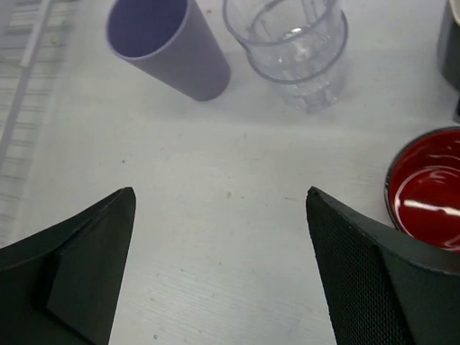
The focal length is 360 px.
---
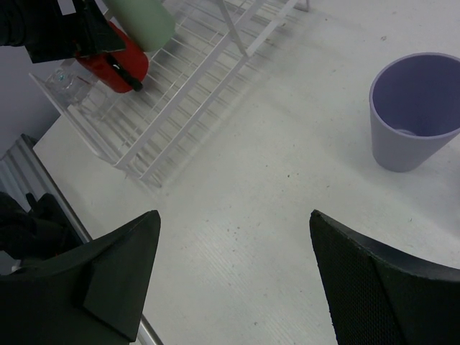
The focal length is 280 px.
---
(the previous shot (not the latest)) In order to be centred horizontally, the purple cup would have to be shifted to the right.
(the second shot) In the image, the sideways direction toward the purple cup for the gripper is right.
